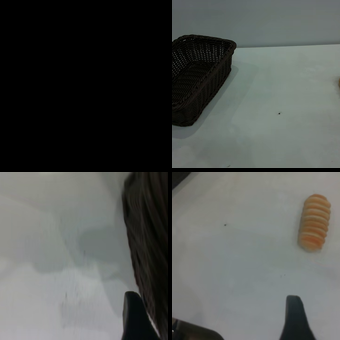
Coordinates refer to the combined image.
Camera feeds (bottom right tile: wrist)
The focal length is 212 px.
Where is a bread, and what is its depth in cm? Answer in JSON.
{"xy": [314, 222], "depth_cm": 47.5}
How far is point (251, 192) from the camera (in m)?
0.570
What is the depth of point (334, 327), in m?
0.423
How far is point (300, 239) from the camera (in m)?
0.473
